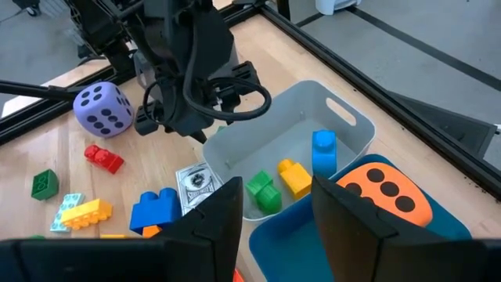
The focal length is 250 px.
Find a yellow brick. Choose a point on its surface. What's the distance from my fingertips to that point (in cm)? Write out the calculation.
Where the fingertips would meet: pixel (276, 185), depth ≈ 10.9 cm
Yellow brick: pixel (92, 211), depth ≈ 38.5 cm
Forward = object depth − fingertip depth = 38.5 − 10.9 = 27.6 cm
Right of the fingertips ≈ -25.4 cm
Down from the fingertips ≈ 8.8 cm
Straight-line distance = √(forward² + right² + down²) = √(27.6² + (-25.4)² + 8.8²) = 38.5 cm
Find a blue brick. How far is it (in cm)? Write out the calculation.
Position in the image: (157, 210)
Edges: (132, 216), (179, 203)
Size in the image = √((179 − 132)² + (216 − 203)²) = 49 px
Actual size ≈ 6.9 cm
Depth = focal length × actual size ÷ size in the image = 250 × 6.9 ÷ 49 = 35.2 cm
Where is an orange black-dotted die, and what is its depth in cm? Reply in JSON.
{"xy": [376, 181], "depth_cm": 26.1}
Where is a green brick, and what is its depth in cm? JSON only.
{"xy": [44, 188], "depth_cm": 44.8}
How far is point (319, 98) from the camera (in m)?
0.376
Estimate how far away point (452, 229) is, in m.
0.241
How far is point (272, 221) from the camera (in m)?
0.283
